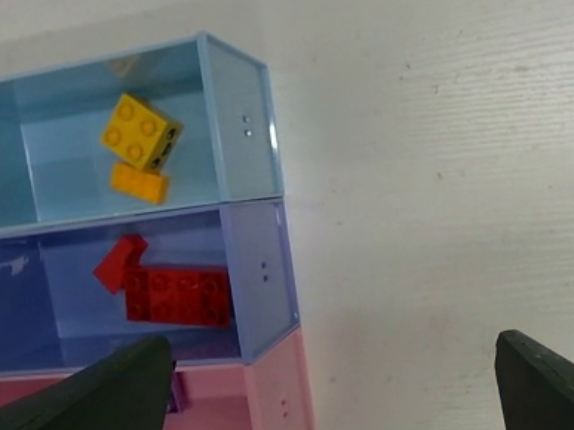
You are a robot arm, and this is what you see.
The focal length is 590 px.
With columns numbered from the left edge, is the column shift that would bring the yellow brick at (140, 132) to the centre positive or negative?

Positive

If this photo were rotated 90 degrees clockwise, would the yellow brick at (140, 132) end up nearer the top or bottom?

Top

